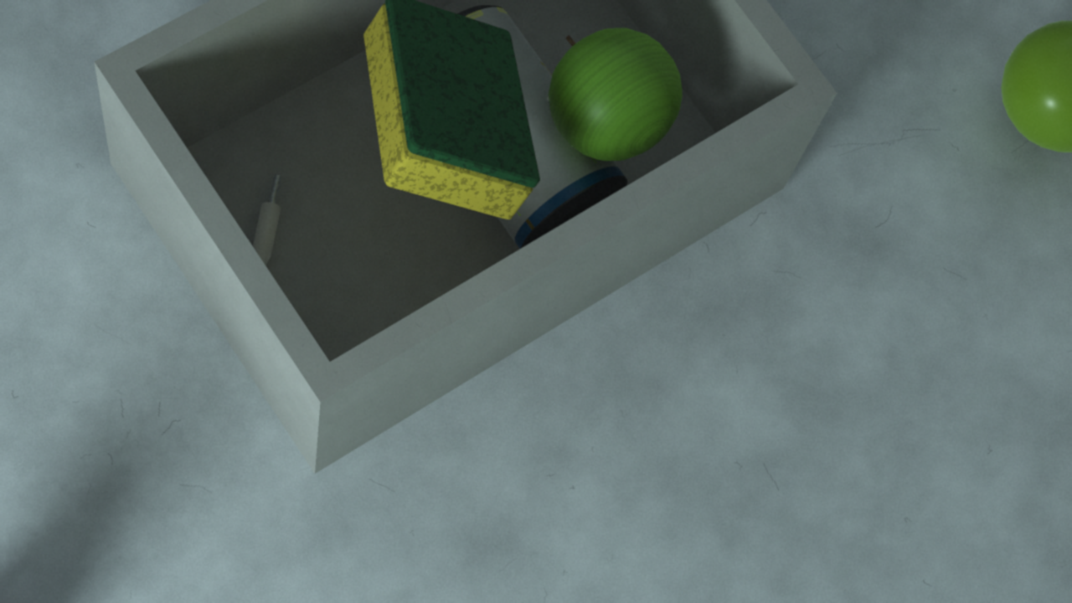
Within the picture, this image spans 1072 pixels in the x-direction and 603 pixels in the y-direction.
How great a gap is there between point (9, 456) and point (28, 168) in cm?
15.6

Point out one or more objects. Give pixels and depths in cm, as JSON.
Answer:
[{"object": "plug", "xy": [267, 223], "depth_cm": 113.4}]

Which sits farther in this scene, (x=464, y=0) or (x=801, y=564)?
(x=464, y=0)

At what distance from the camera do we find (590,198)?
3.617 feet

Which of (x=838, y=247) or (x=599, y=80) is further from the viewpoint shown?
(x=838, y=247)

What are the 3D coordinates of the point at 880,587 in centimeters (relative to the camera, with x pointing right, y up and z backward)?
(17.6, -14.6, -111.7)

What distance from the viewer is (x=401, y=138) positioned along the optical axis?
101.3cm

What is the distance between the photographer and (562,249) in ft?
3.38

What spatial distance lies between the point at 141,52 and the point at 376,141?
0.545 feet

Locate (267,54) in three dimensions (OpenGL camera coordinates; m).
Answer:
(-0.137, 0.126, -1.113)

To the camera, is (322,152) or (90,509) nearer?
(90,509)

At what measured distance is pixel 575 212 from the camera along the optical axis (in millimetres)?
1107

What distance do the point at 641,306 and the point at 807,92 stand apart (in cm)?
15.3

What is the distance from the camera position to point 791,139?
110.4 centimetres

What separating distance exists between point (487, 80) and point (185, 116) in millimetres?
166

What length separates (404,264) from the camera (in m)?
1.15

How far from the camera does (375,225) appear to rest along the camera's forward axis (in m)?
1.15

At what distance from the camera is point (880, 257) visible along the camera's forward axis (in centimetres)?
118.2
